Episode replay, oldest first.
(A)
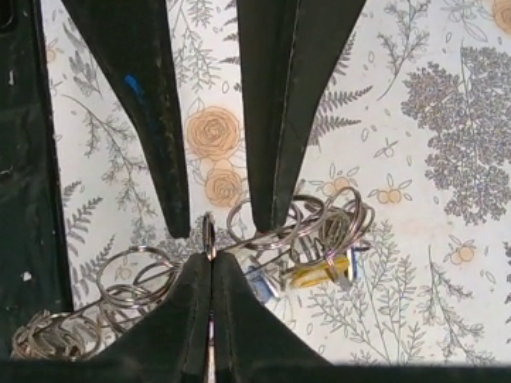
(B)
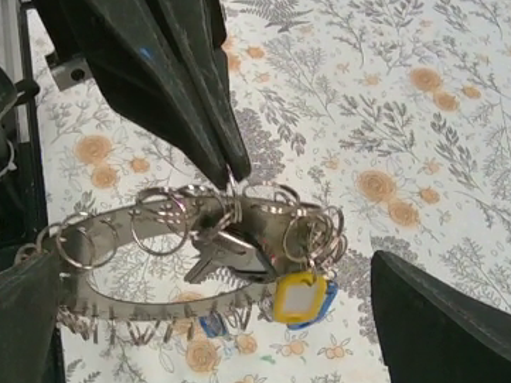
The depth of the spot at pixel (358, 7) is 76.3 centimeters.
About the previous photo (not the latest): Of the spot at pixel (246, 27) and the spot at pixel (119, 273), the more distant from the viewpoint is the spot at pixel (119, 273).
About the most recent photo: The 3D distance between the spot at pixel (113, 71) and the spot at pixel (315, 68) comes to 50.9 centimeters.
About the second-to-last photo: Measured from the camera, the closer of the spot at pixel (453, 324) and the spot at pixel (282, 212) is the spot at pixel (282, 212).
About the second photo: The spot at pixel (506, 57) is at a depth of 72.6 centimeters.
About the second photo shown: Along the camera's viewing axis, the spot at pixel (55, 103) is 62.5 centimeters out.
